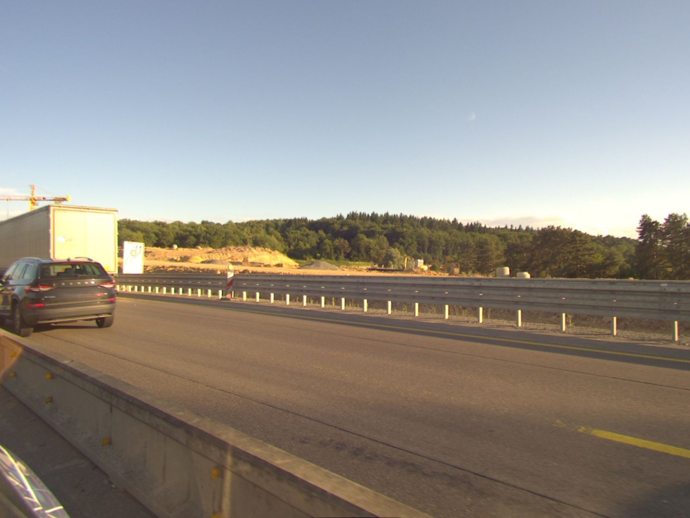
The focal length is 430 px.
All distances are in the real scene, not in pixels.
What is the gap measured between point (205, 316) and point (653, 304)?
36.0 ft

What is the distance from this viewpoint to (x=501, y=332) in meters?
8.95

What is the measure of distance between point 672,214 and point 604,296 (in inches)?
3322

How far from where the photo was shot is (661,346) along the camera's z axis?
7.21 metres

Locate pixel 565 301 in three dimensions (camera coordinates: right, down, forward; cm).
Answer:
(475, 90, 911)

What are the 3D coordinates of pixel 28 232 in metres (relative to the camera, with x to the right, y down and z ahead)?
(-14.70, -1.17, 20.53)

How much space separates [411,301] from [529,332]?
3817mm

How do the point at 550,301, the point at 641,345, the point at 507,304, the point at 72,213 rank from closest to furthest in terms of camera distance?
the point at 641,345
the point at 550,301
the point at 507,304
the point at 72,213

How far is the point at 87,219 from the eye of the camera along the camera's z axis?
58.6 ft

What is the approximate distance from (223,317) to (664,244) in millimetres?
87506

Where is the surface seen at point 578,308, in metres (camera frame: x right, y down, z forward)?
(4.96, 1.03, 8.97)

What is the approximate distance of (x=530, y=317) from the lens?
1532cm

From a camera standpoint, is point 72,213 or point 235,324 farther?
point 72,213

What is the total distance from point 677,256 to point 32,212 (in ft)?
288

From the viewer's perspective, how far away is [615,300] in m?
8.42

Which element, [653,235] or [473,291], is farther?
[653,235]

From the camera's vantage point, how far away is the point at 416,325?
33.8 ft

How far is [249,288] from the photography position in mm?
17851

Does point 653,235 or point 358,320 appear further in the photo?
point 653,235

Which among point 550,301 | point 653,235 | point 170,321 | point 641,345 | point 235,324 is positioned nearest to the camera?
point 641,345

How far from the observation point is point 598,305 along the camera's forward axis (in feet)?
28.5

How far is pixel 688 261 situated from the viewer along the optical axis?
6904 centimetres

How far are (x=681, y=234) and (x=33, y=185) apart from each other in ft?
293
